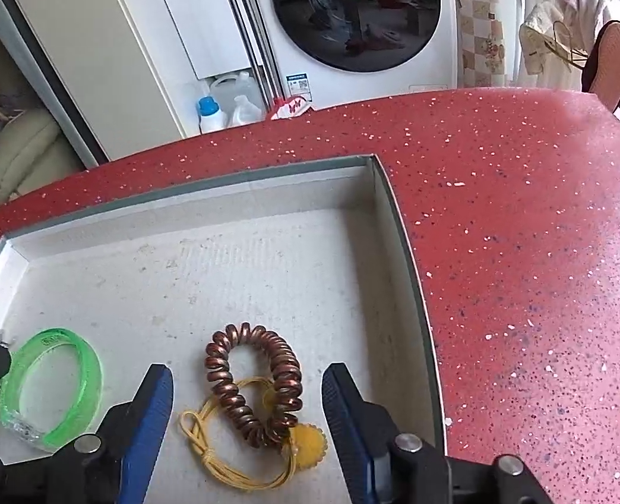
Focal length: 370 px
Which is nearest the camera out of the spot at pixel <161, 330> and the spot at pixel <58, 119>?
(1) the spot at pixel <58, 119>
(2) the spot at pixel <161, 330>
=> (2) the spot at pixel <161, 330>
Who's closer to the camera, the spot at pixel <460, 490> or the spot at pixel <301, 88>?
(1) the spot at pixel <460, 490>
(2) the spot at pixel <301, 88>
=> (1) the spot at pixel <460, 490>
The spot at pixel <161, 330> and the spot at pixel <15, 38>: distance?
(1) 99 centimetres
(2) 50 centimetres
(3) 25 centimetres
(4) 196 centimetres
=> (1) 99 centimetres
